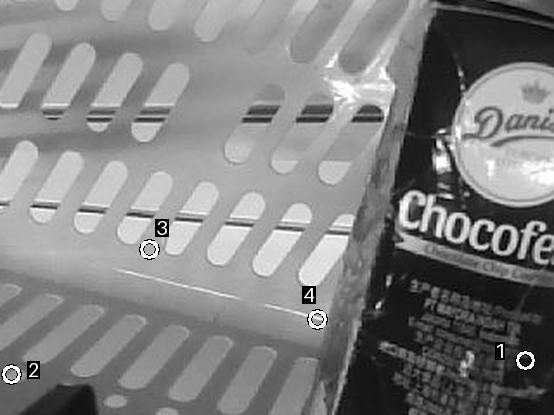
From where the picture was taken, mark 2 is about 27.9 centimeters away.
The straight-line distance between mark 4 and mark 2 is 10.5 centimeters.
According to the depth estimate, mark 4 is 31.1 centimeters from the camera.
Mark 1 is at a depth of 13.4 centimeters.
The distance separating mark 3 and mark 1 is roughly 21.7 centimeters.
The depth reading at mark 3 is 33.2 centimeters.
